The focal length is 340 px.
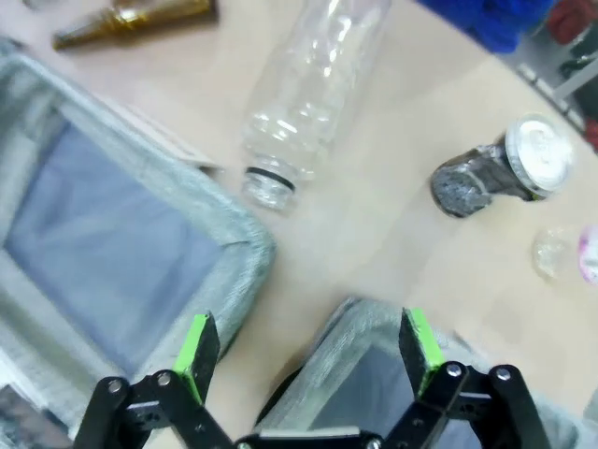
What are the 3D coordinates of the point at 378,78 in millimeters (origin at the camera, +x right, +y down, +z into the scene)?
(80, -155, 316)

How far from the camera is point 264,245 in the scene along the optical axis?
19.5 cm

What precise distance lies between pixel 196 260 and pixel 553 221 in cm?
37.7

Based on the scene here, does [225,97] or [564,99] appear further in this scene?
[564,99]

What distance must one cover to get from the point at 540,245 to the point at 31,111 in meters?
0.55

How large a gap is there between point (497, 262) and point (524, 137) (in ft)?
0.53

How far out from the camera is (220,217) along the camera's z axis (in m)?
0.23

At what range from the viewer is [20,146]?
26.0 centimetres

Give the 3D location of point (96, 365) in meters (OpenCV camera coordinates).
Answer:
(-0.193, 0.128, 0.265)

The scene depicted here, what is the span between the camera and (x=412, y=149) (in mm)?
308

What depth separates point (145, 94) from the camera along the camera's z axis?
304 mm

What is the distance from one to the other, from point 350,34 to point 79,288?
0.38 meters

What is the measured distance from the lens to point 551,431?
22.9cm

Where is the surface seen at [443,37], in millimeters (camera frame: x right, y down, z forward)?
(168, -226, 329)

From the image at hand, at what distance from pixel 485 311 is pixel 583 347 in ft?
0.57

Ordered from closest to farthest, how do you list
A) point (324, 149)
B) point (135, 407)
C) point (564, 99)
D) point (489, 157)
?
point (135, 407)
point (489, 157)
point (324, 149)
point (564, 99)

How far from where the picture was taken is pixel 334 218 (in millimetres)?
297

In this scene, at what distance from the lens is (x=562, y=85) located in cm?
122.3

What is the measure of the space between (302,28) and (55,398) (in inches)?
16.70

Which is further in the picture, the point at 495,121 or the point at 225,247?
the point at 495,121

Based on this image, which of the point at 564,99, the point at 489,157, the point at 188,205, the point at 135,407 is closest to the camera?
the point at 135,407

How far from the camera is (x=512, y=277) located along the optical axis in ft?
0.97

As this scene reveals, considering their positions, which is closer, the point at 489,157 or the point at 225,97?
the point at 489,157
